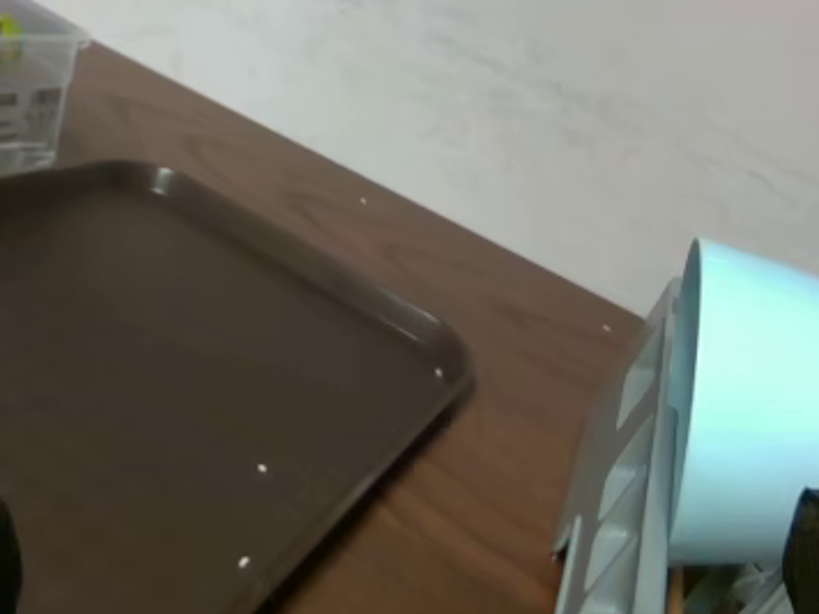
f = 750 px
[request] Should you shift left or right to be lined up with the dark brown tray at pixel (104, 348)?
[reply] Left.
[request] if the hand moves 40 centimeters straight ahead, does it still fall short of the dark brown tray at pixel (104, 348)
True or false?
[reply] False.
